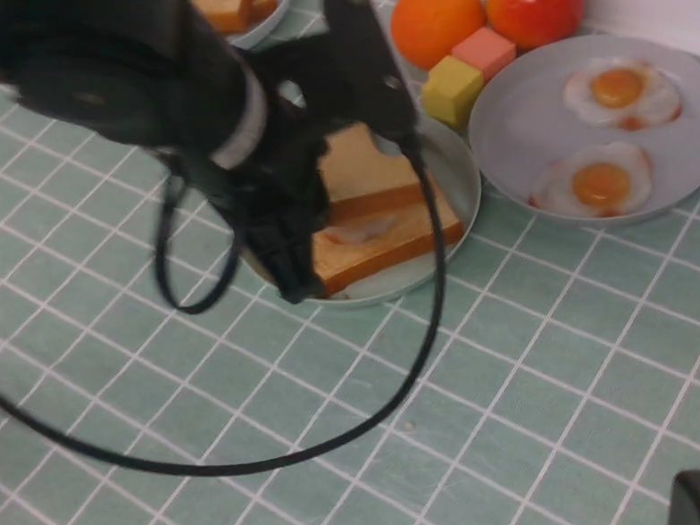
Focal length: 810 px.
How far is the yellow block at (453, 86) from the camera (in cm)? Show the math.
Real size ≈ 4.6 cm
Edge pixels: (437, 119), (465, 63)
Size in the image = √((465 − 437)² + (119 − 63)²) = 63 px
Depth = focal length × real size / size in the image = 810 × 4.6 / 63 = 59.1 cm
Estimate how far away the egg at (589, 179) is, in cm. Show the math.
Real size ≈ 7.8 cm
Edge pixels: (538, 179), (651, 179)
Size in the image = 651 − 538 = 113 px
Depth = focal length × real size / size in the image = 810 × 7.8 / 113 = 55.9 cm
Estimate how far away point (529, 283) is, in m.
0.56
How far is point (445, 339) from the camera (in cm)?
54.5
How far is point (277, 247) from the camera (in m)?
0.42
